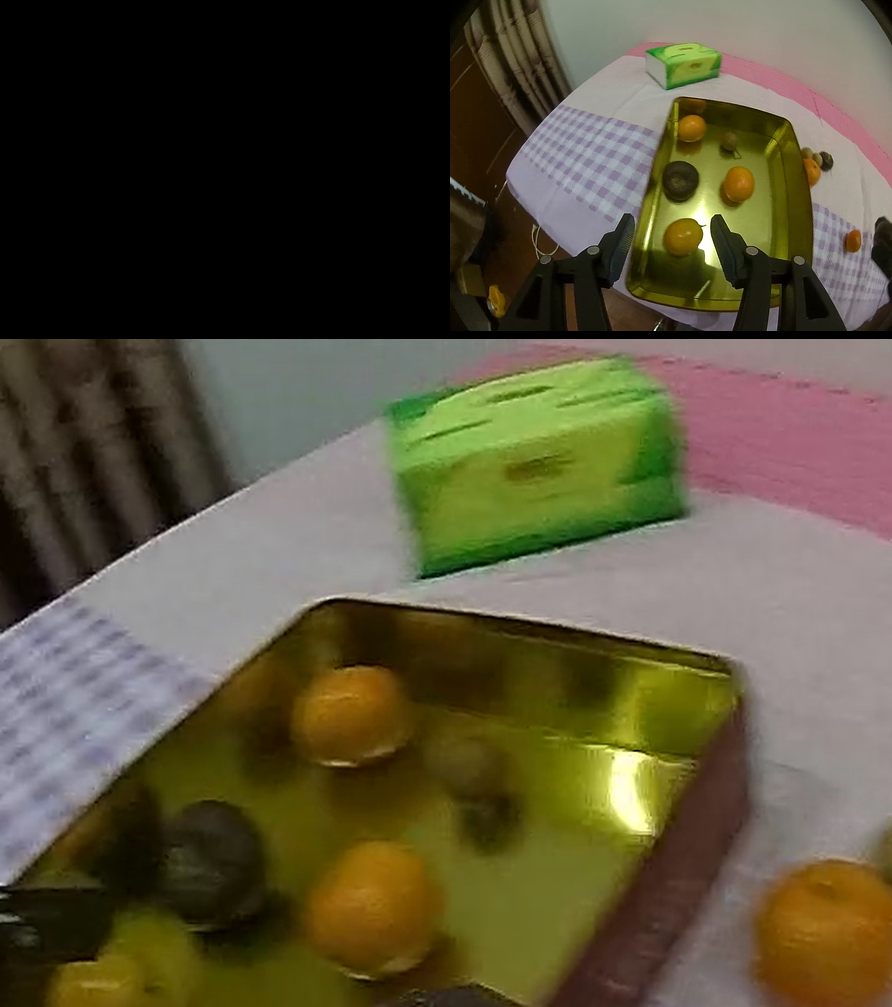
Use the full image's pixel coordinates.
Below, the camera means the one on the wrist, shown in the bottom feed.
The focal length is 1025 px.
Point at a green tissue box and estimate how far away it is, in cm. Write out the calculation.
Position in the image: (536, 483)
Endpoints: (396, 494), (680, 425)
Size in pixels = sqrt((680 - 396)^2 + (494 - 425)^2) = 292 px
True size: about 13.2 cm
Depth = focal length * true size / size in pixels = 1025 * 13.2 / 292 = 46.3 cm
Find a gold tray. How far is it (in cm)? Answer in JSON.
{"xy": [607, 652], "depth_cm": 32.0}
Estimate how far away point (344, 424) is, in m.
1.011
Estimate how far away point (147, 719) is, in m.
0.434
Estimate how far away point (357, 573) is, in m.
0.492
